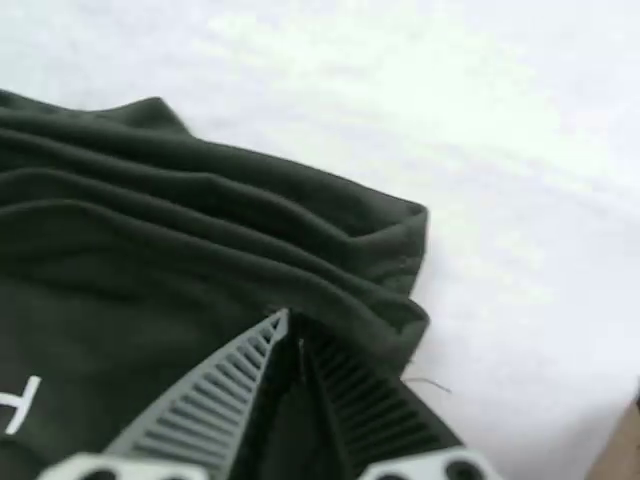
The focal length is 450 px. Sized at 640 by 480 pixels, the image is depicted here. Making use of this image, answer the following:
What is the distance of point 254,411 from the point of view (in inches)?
3.60

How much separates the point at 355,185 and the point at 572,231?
7.9 cm

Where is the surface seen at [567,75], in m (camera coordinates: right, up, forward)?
(0.082, 0.055, 0.151)

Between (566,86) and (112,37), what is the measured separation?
0.512 ft

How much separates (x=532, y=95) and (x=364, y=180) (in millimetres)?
63

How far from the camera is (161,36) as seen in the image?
156 mm

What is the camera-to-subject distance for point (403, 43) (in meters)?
0.152

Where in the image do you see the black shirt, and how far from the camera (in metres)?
[151, 251], 0.154 metres

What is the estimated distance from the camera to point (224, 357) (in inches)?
4.15

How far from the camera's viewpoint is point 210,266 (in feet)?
0.500

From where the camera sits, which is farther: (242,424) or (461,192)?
(461,192)

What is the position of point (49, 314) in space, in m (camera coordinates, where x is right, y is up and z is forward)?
(-0.094, -0.025, 0.157)

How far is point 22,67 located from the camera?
0.161 metres

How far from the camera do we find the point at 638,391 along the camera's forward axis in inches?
6.68

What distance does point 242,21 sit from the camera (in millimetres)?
153

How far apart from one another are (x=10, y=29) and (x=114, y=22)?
0.038 m

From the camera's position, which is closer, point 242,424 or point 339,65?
point 242,424
